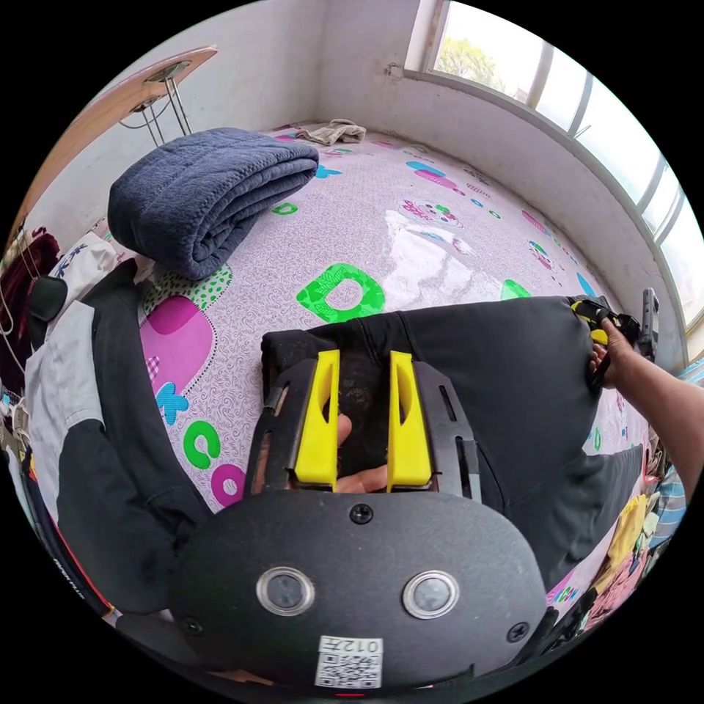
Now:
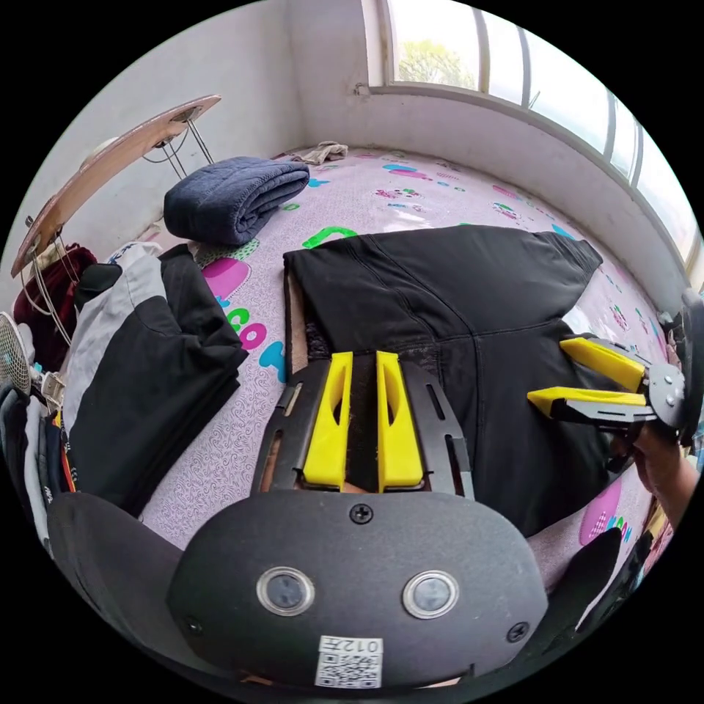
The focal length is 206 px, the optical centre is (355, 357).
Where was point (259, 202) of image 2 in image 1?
[236, 207]
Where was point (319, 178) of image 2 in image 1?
[328, 165]
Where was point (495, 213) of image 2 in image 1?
[532, 257]
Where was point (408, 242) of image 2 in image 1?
[460, 337]
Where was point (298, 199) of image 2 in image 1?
[297, 198]
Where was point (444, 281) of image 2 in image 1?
[497, 426]
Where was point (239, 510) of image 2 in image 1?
on the gripper
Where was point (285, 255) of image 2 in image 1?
[269, 340]
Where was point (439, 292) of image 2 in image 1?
[489, 447]
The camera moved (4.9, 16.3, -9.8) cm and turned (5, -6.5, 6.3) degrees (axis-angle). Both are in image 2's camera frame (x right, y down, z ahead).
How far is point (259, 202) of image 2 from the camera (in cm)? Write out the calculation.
Same point in image 1: (236, 207)
Lens distortion: too large to triangulate
Depth by eye ≈ 33.1 cm
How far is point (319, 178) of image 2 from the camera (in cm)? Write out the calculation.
Same point in image 1: (328, 165)
Lens distortion: too large to triangulate
Depth by eye ≈ 57.6 cm
